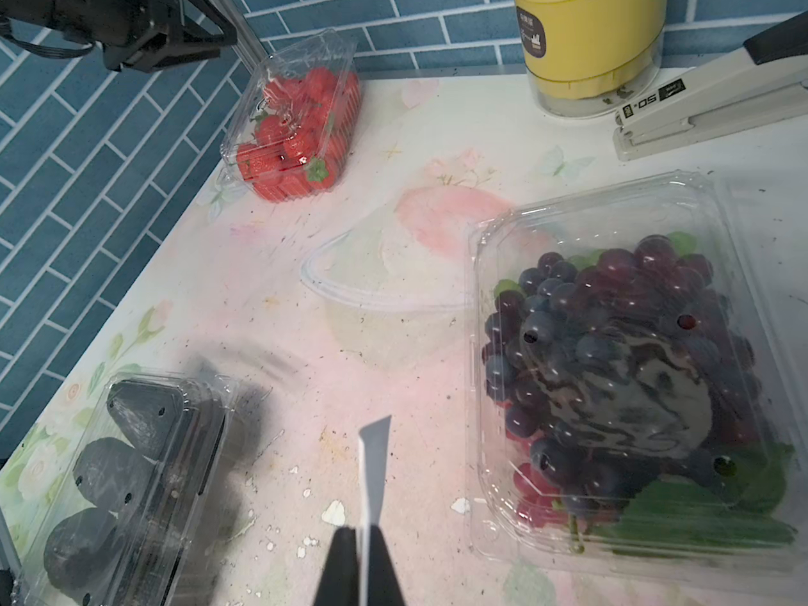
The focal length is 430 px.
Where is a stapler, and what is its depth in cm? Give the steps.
Position in the image: (796, 71)
Opposite edges: (739, 48), (770, 122)
Size in the image = sqrt((770 - 739)^2 + (122 - 48)^2) = 80 px
Actual size ≈ 5.8 cm
Depth = focal length * actual size / size in the image = 430 * 5.8 / 80 = 31.2 cm
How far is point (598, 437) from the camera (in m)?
0.217
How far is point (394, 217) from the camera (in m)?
0.464
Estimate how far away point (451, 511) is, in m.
0.303
